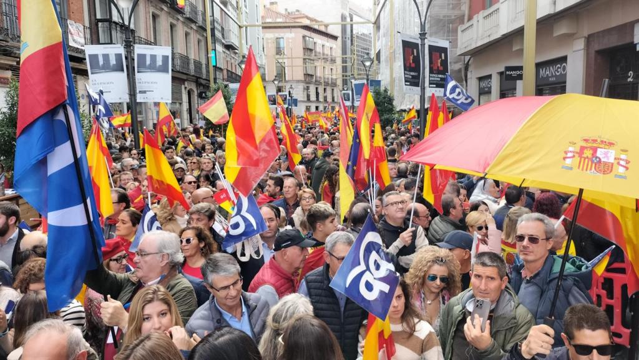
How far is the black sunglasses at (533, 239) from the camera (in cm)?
373.4
